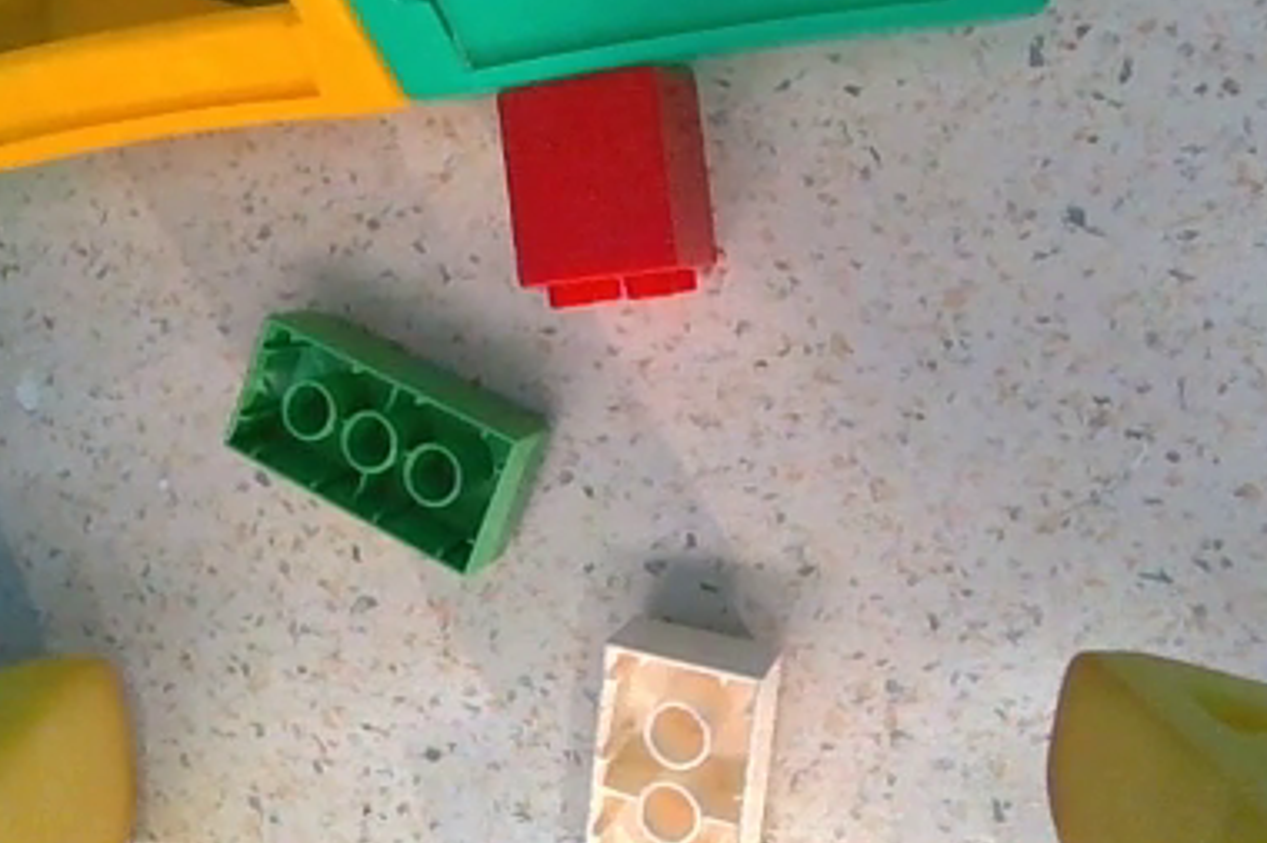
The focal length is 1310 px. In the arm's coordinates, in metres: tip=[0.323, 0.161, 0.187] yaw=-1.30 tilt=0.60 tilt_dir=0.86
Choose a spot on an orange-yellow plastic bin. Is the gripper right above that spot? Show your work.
Orange-yellow plastic bin: pixel (131, 94)
Going straight down, the gripper lands at: (898, 435)
Error right in the image ≈ -0.154 m
Error up in the image ≈ 0.071 m
Image right, in the arm's axes = (cos(yaw), sin(yaw)) = (cos(-1.30), sin(-1.30)) = (0.267, -0.964)
Image up, in the arm's axes = (-sin(yaw), cos(yaw)) = (0.964, 0.267)
Move = error right · image right + error up · image up = -0.154 · (0.267, -0.964) + 0.071 · (0.964, 0.267) = (0.027, 0.167) m
Target = tip + move = (0.323, 0.161) + (0.027, 0.167) = (0.350, 0.328) m
Distance to move = √(0.027² + 0.167²) = 0.169 m
Lined up (within 0.02 m)? 0.169 ≥ 0.02, so no
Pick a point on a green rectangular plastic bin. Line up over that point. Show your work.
Green rectangular plastic bin: pixel (698, 11)
Going straight down, the gripper lands at: (898, 435)
Error right in the image ≈ -0.030 m
Error up in the image ≈ 0.079 m
Image right, in the arm's axes = (cos(yaw), sin(yaw)) = (cos(-1.30), sin(-1.30)) = (0.267, -0.964)
Image up, in the arm's axes = (-sin(yaw), cos(yaw)) = (0.964, 0.267)
Move = error right · image right + error up · image up = -0.030 · (0.267, -0.964) + 0.079 · (0.964, 0.267) = (0.068, 0.050) m
Target = tip + move = (0.323, 0.161) + (0.068, 0.050) = (0.391, 0.211) m
Distance to move = √(0.068² + 0.050²) = 0.084 m
Lined up already (within 0.02 m)? 0.084 ≥ 0.02, so no
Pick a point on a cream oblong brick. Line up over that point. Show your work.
Cream oblong brick: pixel (675, 801)
Going straight down, the gripper lands at: (898, 435)
Error right in the image ≈ -0.041 m
Error up in the image ≈ -0.071 m
Image right, in the arm's axes = (cos(yaw), sin(yaw)) = (cos(-1.30), sin(-1.30)) = (0.267, -0.964)
Image up, in the arm's axes = (-sin(yaw), cos(yaw)) = (0.964, 0.267)
Move = error right · image right + error up · image up = -0.041 · (0.267, -0.964) + (-0.071) · (0.964, 0.267) = (-0.079, 0.021) m
Target = tip + move = (0.323, 0.161) + (-0.079, 0.021) = (0.244, 0.182) m
Distance to move = √((-0.079)² + 0.021²) = 0.082 m
Lined up already (within 0.02 m)? 0.082 ≥ 0.02, so no
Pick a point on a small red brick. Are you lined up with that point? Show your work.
Small red brick: pixel (608, 188)
Going straight down, the gripper lands at: (898, 435)
Error right in the image ≈ -0.049 m
Error up in the image ≈ 0.048 m
Image right, in the arm's axes = (cos(yaw), sin(yaw)) = (cos(-1.30), sin(-1.30)) = (0.267, -0.964)
Image up, in the arm's axes = (-sin(yaw), cos(yaw)) = (0.964, 0.267)
Move = error right · image right + error up · image up = -0.049 · (0.267, -0.964) + 0.048 · (0.964, 0.267) = (0.033, 0.060) m
Target = tip + move = (0.323, 0.161) + (0.033, 0.060) = (0.356, 0.221) m
Distance to move = √(0.033² + 0.060²) = 0.068 m
Lined up (within 0.02 m)? 0.068 ≥ 0.02, so no
